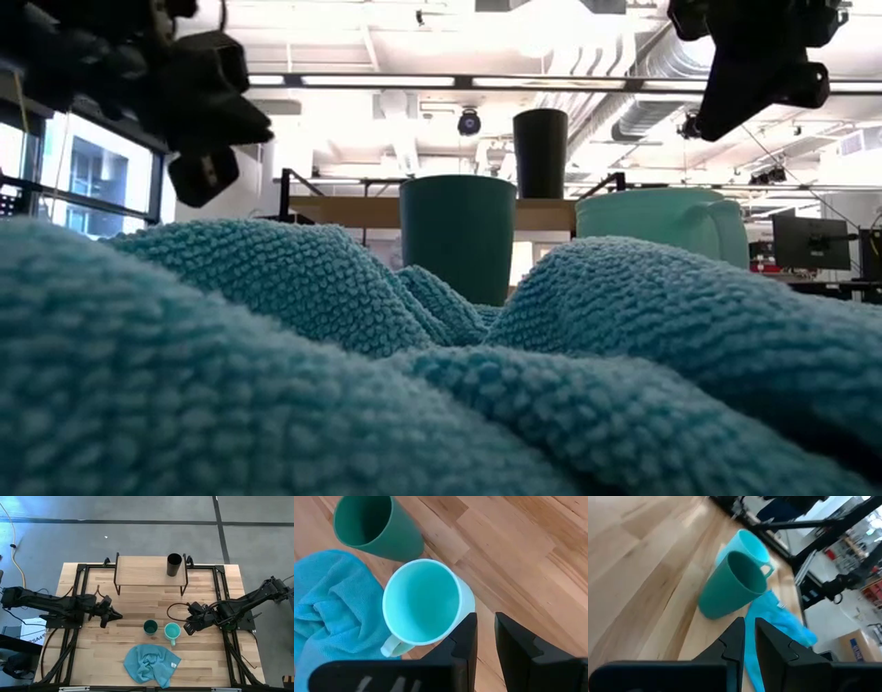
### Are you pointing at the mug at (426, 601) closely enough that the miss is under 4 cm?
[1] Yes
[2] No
2

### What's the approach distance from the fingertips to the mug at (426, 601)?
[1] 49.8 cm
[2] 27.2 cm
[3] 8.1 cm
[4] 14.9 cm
4

